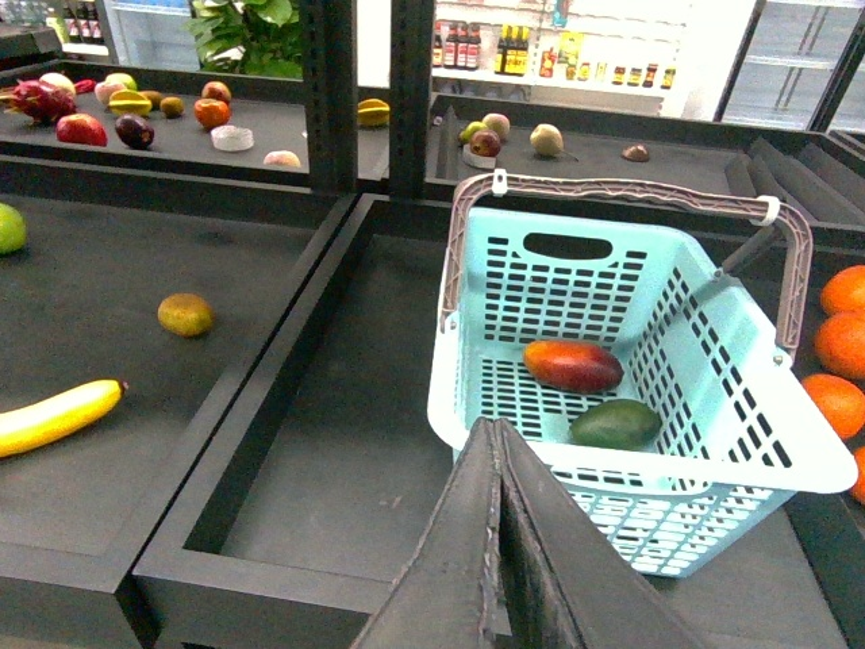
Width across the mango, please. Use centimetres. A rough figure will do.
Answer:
6 cm
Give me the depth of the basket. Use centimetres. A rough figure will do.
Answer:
43 cm
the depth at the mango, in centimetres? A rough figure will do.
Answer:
64 cm
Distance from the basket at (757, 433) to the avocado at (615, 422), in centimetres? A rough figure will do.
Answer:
15 cm
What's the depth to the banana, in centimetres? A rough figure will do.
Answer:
55 cm
